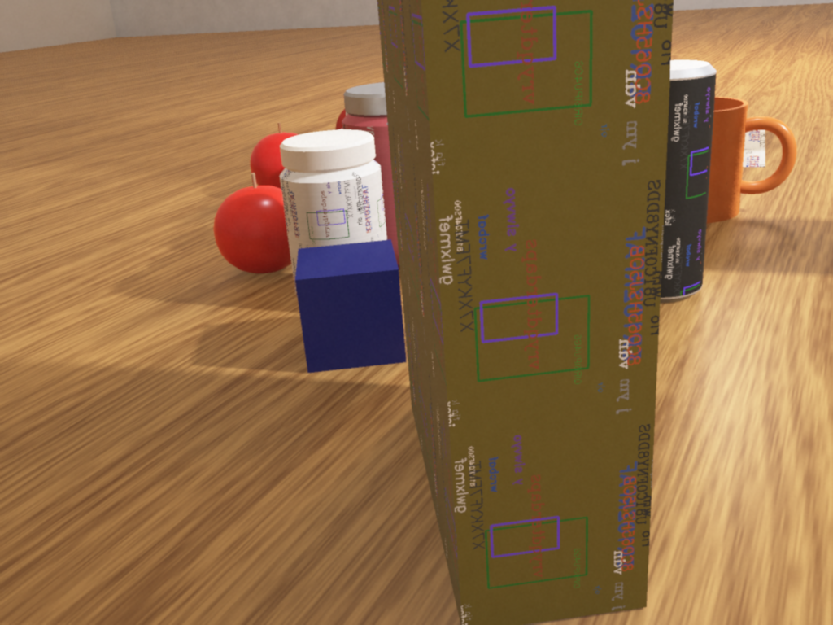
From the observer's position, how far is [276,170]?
0.76 meters

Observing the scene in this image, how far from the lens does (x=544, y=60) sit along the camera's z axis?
0.633 ft

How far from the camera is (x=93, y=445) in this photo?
0.38m

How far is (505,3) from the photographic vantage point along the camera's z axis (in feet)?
0.61

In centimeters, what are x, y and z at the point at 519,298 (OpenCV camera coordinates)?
(2.7, -0.4, 21.5)

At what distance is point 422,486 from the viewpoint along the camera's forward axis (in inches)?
13.04

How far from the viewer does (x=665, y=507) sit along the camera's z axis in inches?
12.09

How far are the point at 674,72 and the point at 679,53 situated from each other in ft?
4.56

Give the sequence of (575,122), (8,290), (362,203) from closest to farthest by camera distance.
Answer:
1. (575,122)
2. (362,203)
3. (8,290)

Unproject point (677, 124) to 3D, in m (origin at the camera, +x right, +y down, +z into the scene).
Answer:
(0.141, -0.101, 0.443)

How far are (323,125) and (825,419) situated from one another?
0.93 meters

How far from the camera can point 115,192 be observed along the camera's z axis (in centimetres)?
87.1

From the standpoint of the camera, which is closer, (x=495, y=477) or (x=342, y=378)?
(x=495, y=477)

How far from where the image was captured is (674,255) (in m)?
0.47

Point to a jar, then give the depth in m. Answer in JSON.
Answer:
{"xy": [331, 190], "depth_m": 0.477}

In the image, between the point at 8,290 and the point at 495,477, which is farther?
the point at 8,290

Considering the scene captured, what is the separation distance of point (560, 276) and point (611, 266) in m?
0.01

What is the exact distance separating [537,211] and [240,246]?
38.3cm
